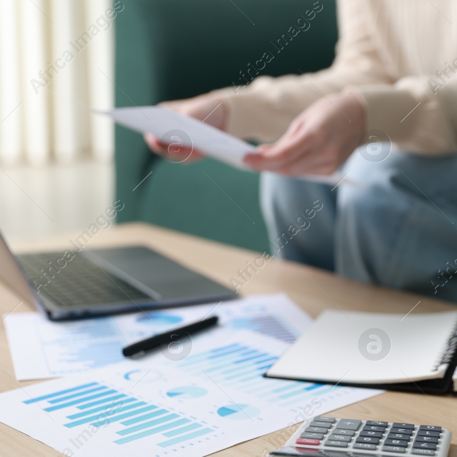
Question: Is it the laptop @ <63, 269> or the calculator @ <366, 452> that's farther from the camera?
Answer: the laptop

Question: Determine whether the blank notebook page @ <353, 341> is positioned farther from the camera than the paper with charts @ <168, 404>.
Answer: yep

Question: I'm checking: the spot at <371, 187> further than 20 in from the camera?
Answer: yep

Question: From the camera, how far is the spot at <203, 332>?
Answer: 87.6 cm

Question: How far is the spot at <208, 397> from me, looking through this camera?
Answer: 74.2 cm

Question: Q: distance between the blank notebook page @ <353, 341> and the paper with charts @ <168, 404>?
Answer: 18.2 cm

